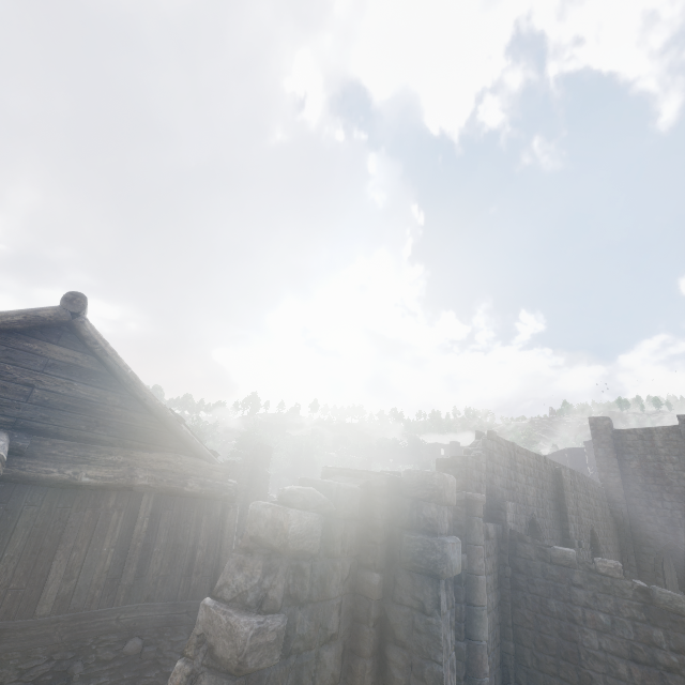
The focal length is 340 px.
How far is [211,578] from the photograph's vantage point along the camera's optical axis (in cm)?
793

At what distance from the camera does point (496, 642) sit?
10.2m

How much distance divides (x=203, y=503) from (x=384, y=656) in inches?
209

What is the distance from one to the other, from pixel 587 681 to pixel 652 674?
5.28 ft

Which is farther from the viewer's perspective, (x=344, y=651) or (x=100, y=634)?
(x=100, y=634)

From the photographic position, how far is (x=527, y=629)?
1073 centimetres

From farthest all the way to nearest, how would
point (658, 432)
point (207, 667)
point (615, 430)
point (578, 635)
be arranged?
point (615, 430), point (658, 432), point (578, 635), point (207, 667)

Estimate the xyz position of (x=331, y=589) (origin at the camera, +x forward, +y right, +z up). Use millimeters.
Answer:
(4531, -149, -3264)

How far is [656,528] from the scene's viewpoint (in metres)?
21.9

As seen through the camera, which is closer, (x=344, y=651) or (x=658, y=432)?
(x=344, y=651)

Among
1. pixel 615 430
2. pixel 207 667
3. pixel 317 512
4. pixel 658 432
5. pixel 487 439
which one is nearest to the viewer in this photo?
pixel 207 667

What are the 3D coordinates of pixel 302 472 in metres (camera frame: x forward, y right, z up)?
(63.00, -7.38, -23.92)

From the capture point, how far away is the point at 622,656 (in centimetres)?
944

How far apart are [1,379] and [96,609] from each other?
4.68 meters

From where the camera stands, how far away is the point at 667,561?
21.6 meters

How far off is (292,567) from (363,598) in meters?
1.61

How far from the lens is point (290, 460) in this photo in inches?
2625

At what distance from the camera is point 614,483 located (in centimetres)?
2388

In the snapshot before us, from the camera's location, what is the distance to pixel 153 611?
700 centimetres

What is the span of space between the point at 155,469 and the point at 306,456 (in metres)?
59.1

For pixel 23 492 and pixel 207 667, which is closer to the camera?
pixel 207 667

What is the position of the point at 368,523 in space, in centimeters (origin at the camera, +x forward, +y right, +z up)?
(532, 41, -282)

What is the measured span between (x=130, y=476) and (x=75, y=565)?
5.44 ft
